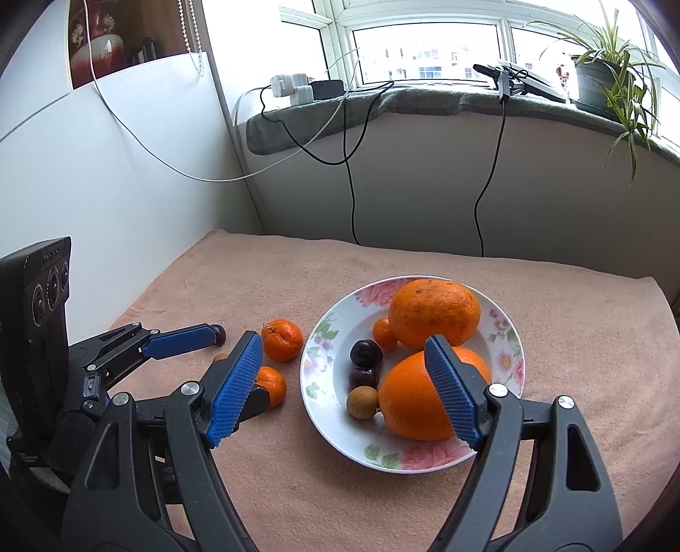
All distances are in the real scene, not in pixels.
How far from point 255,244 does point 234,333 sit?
0.599 ft

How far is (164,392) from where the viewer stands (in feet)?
0.716

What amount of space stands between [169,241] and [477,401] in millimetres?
506

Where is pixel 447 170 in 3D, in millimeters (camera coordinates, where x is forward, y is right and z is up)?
(373, 168, 156)

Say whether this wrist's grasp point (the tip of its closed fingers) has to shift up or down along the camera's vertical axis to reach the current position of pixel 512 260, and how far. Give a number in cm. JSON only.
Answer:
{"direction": "up", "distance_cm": 4.7}

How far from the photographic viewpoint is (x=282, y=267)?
355 millimetres

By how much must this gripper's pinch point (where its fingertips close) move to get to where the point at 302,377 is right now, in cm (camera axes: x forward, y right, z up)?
(5.9, -3.1, -4.8)

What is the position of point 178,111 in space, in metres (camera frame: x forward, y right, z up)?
(0.357, -0.309, 0.298)

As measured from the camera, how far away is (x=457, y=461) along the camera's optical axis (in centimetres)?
11.6

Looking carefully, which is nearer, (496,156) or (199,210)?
(496,156)

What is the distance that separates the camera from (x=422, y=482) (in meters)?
0.130

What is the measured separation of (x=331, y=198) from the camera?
1.625 ft

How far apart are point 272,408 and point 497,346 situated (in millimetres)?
199

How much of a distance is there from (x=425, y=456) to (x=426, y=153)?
0.394 meters

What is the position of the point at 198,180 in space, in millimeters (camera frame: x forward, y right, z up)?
(445, -286, 176)

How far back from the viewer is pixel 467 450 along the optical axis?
4.79 inches

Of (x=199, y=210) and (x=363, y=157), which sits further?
(x=199, y=210)

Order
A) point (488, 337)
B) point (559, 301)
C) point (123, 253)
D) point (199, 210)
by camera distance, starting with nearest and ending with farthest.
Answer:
point (488, 337) < point (559, 301) < point (123, 253) < point (199, 210)

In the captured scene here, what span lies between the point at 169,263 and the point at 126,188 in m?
0.166

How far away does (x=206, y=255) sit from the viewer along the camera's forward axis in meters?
0.426

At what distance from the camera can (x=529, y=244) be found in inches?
14.97

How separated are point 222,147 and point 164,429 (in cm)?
56.7

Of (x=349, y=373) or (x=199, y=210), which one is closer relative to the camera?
(x=349, y=373)

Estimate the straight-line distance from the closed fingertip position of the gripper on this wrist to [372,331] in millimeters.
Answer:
106

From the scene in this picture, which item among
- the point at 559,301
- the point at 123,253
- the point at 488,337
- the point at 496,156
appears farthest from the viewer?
the point at 123,253

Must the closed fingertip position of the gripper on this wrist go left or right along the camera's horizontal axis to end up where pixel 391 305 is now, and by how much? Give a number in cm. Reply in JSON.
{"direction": "right", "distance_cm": 3.8}

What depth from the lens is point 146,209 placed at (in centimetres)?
35.1
